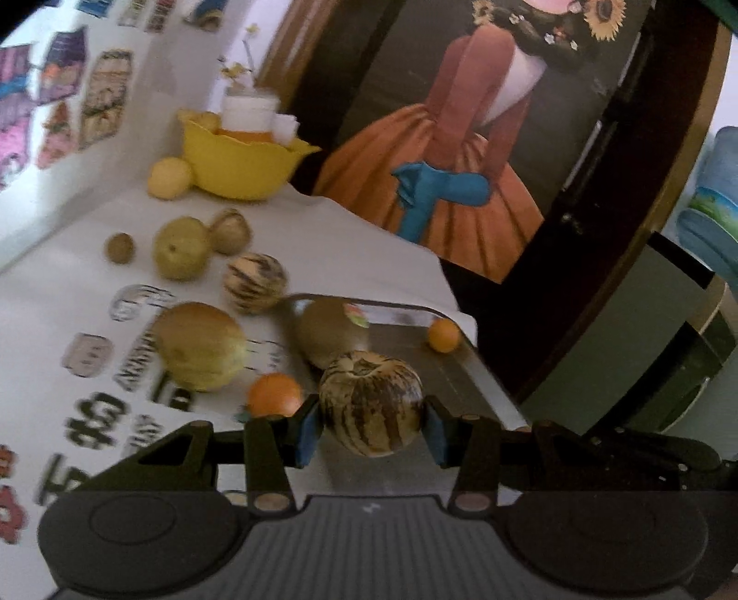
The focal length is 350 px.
Q1. Tell me if the sticker near (356, 315) is farther away than the surface at (447, 47). If it isn't there, say "can't see it".
A1. No.

Q2. Looking at this photo, what's the depth of the yellow bowl? If it isn't there, say "can't see it".
A2. 374 millimeters.

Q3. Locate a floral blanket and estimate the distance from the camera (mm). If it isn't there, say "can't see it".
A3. can't see it

Q4. Where along the depth axis is the small orange near (444, 336), counting from the camera? If it isn't there, say "can't see it".
A4. 331 millimeters.

Q5. distance between the surface at (459, 192) and the surface at (593, 91)?
A5. 511 millimeters.

